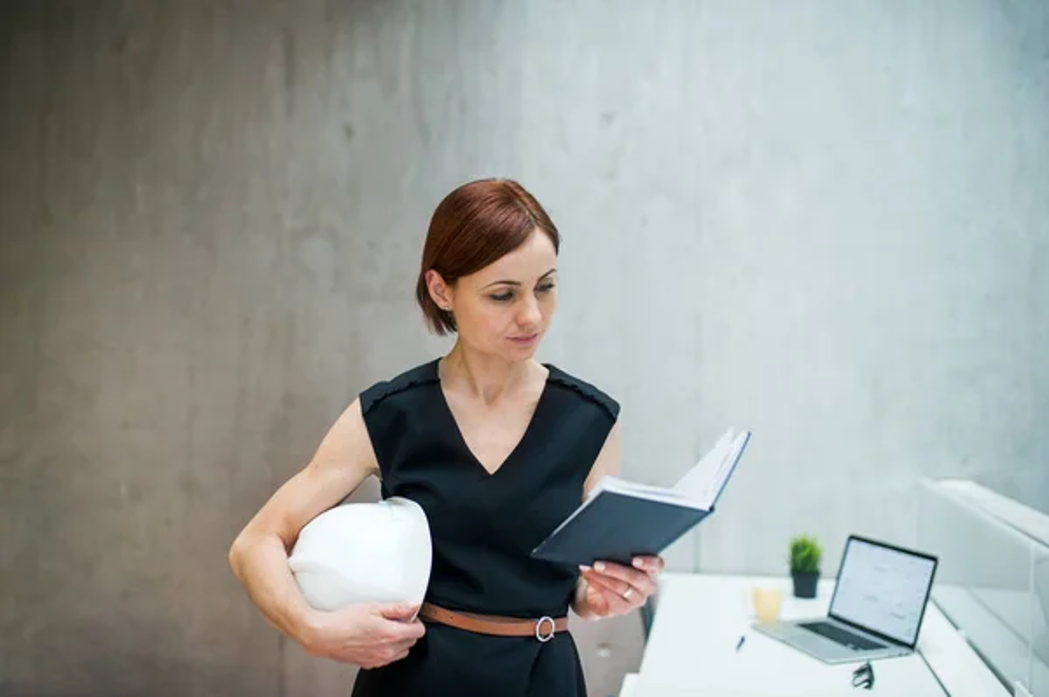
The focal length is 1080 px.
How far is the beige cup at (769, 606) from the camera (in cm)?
274.2
